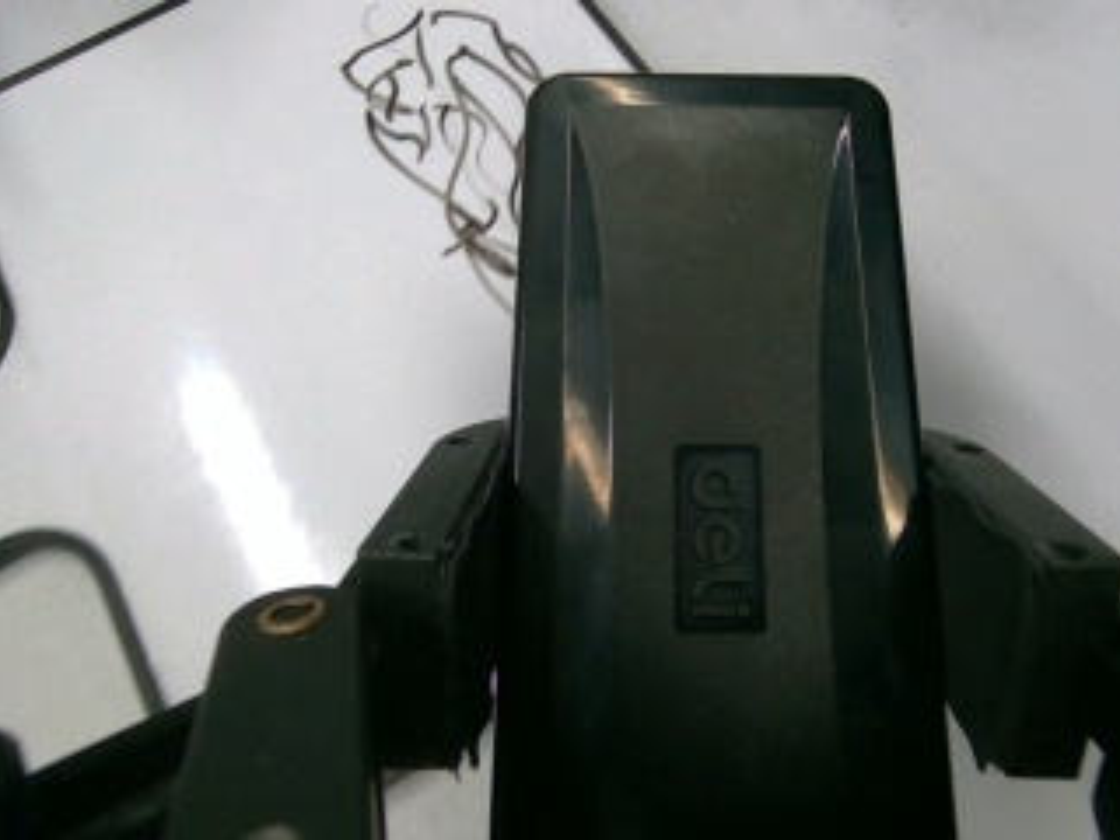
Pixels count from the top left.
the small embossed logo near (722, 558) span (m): 0.02
